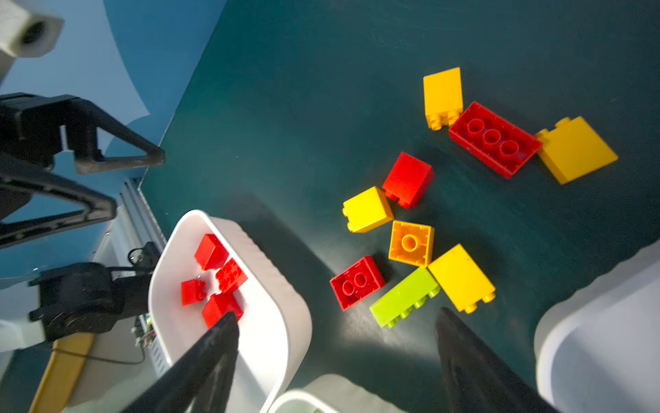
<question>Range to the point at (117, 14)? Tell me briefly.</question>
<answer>Seen from the camera, the point at (117, 14) lies at a depth of 424 mm.</answer>
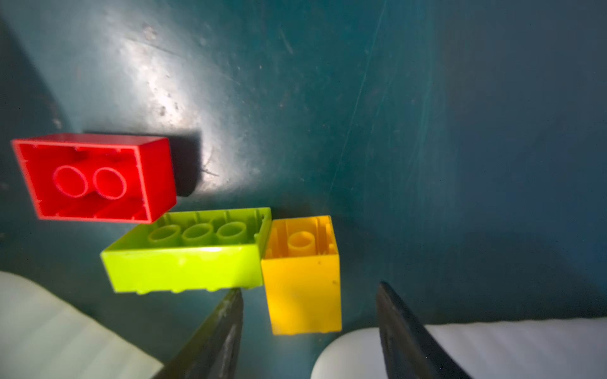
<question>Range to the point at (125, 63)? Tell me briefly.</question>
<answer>Seen from the camera, the point at (125, 63) lies at a depth of 93 mm.</answer>
